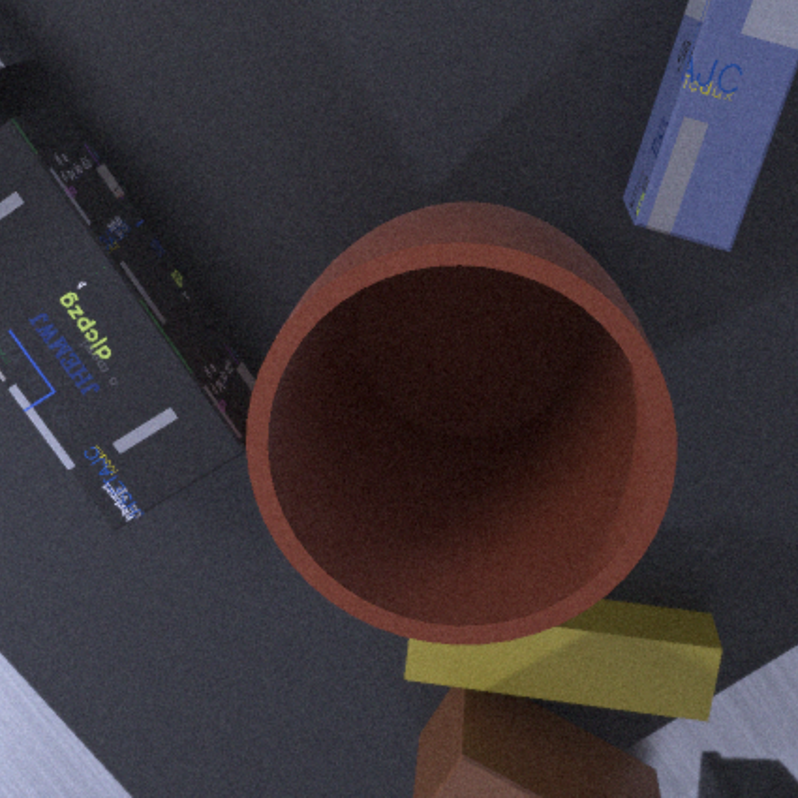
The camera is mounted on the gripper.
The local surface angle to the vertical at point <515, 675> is 90 deg.
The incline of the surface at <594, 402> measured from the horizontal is 80 deg.
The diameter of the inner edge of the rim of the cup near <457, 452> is 7.2cm.
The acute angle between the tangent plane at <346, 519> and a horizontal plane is 87 deg.
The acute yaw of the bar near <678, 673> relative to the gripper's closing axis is 5 deg.
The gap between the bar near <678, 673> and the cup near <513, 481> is 3.6cm.
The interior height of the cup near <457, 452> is 8.2cm.
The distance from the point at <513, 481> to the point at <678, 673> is 7.0cm.
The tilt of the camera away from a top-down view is 19 deg.
